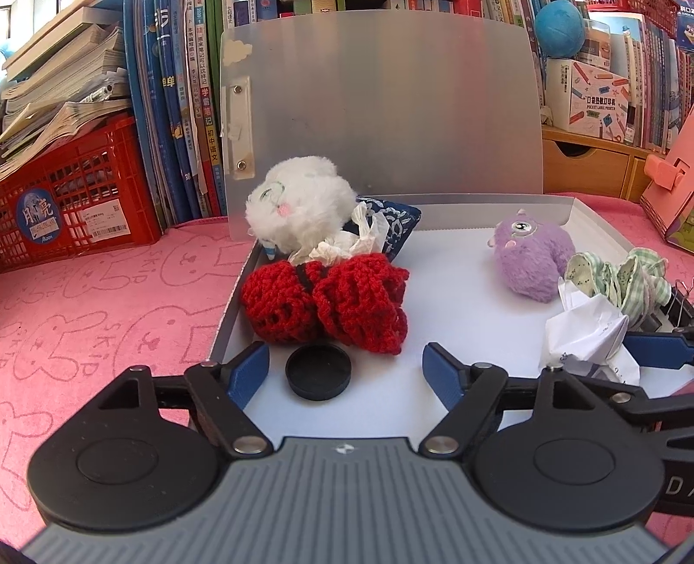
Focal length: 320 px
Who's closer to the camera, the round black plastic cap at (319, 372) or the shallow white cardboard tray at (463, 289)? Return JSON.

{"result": "round black plastic cap"}

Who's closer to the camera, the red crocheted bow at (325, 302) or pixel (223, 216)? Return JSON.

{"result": "red crocheted bow at (325, 302)"}

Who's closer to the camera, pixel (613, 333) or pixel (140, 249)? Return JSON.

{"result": "pixel (613, 333)"}

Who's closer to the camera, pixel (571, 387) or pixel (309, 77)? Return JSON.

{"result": "pixel (571, 387)"}

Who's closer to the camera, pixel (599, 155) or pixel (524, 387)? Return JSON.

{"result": "pixel (524, 387)"}

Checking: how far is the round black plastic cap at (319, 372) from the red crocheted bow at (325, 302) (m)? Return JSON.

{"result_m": 0.038}

